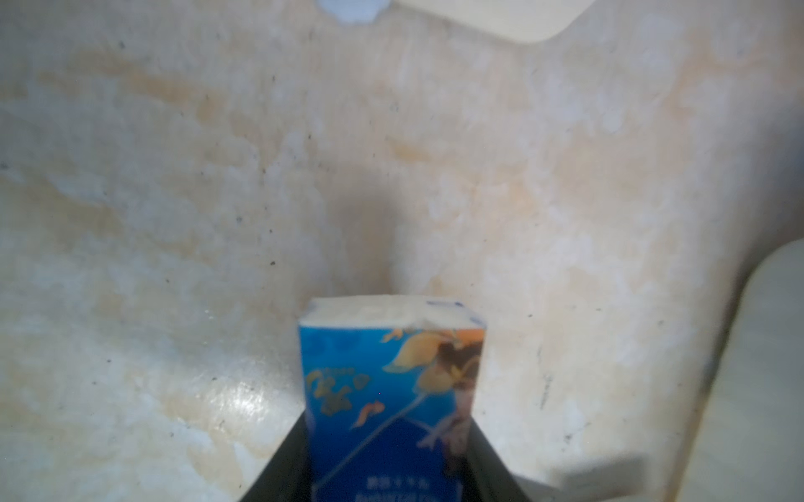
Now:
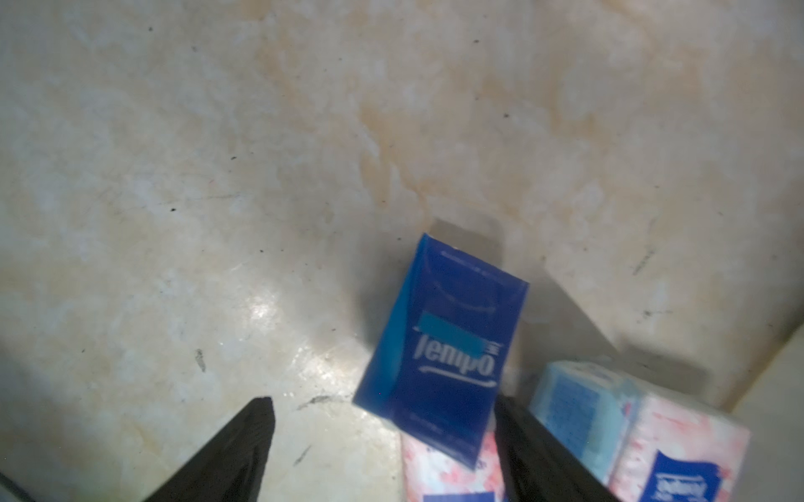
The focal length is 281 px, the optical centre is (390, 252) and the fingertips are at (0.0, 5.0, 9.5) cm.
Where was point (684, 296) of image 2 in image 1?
[596, 402]
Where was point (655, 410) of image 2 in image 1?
out of view
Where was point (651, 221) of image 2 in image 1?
[537, 351]
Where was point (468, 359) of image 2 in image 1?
out of view
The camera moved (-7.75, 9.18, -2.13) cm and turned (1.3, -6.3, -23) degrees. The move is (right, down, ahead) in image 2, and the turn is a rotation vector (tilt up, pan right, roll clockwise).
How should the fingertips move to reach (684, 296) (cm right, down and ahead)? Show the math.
Same point in image 1: (596, 402)
Lens distortion: small
Without the rotation = (596, 402) rotated by (-1.3, 6.3, 23) degrees = (564, 505)
Parallax in y = 505 − 296 = 209 px
Pixels from centre = 505 − 252 = 253 px
Depth = (focal length × move down − pixels from centre × move ahead) / parallax = (281 × 9.18 − 253 × (-2.13)) / 209 = (2579.58 − (-538.89)) / 209 = 3118.47 / 209 = 14.9 cm
Right of the camera ≈ 15.7 cm
Down from the camera ≈ 2.2 cm
From the fingertips = (right, down, depth) − fingertips = (15.7, 2.2, 14.9) − (0.0, 5.0, 9.5) = (15.7, -2.8, 5.4) cm
Would closing now pinch that exact spot? no
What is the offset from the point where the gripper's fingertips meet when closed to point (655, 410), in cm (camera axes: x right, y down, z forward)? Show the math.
Same point in image 1: out of view, so can't triangulate
Depth by eye ≈ 12.8 cm
Right of the camera ≈ 12.2 cm
Down from the camera ≈ 6.7 cm
From the fingertips = (right, down, depth) − fingertips = (12.2, 6.7, 12.8) − (0.0, 5.0, 9.5) = (12.2, 1.7, 3.3) cm
Would closing now pinch that exact spot? no
